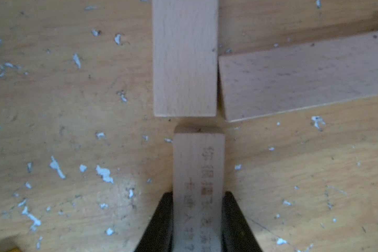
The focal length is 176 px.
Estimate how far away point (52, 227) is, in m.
0.09
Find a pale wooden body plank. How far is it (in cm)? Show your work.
Pixel: (309, 79)
Edges: (308, 43), (318, 105)
Span in the image = sqrt((318 - 308)^2 + (105 - 43)^2) = 63 px
True span: about 2.8 cm
Distance from the camera = focal length * true span / span in the image = 176 * 2.8 / 63 = 7.8 cm
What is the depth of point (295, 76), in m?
0.08
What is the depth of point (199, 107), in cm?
7.8
